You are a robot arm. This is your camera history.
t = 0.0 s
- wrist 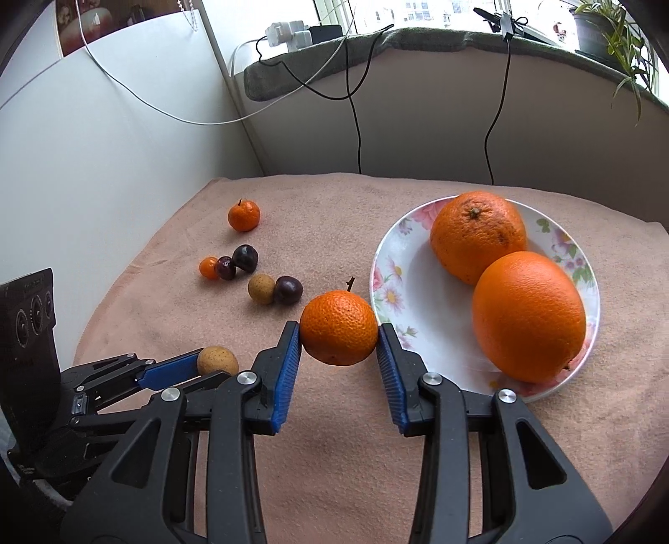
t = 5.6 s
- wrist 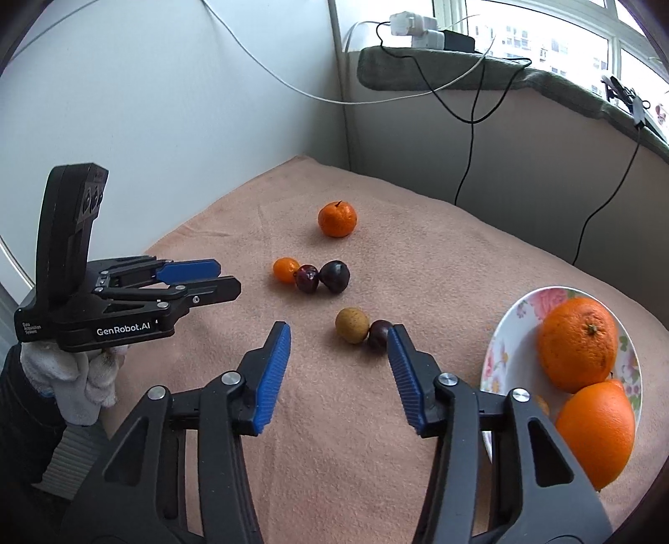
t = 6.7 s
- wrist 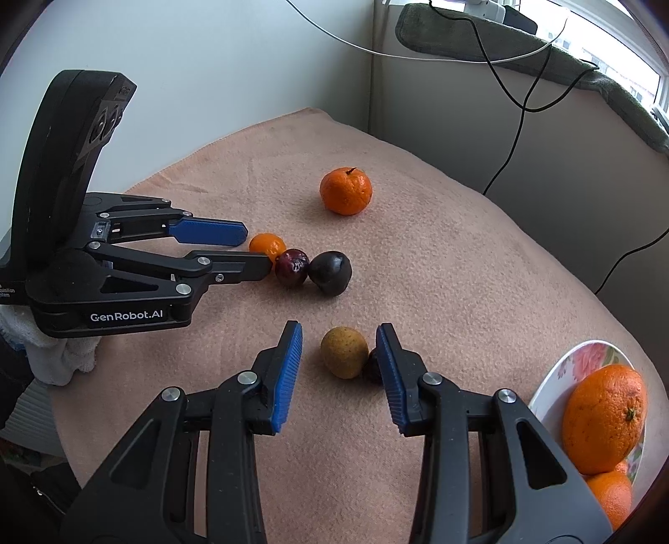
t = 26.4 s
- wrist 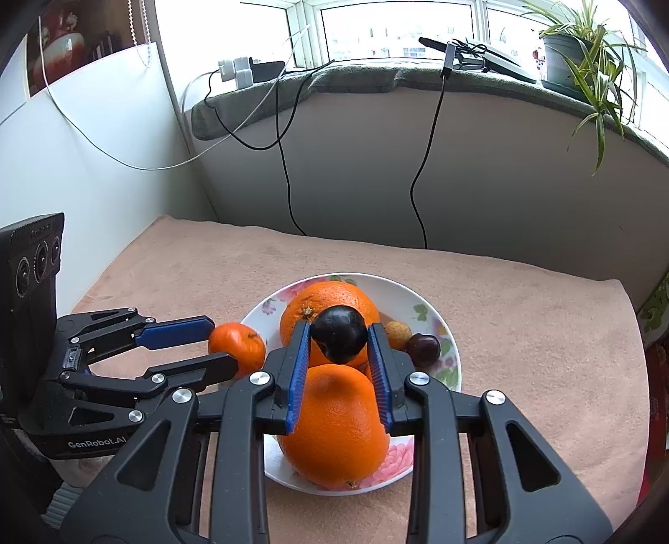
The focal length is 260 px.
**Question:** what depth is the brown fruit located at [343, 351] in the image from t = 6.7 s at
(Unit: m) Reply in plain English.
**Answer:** Its depth is about 0.123m.

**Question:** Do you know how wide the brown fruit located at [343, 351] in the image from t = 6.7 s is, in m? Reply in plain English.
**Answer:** Roughly 0.025m.

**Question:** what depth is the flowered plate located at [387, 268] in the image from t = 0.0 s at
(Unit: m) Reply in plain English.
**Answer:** Roughly 0.182m.

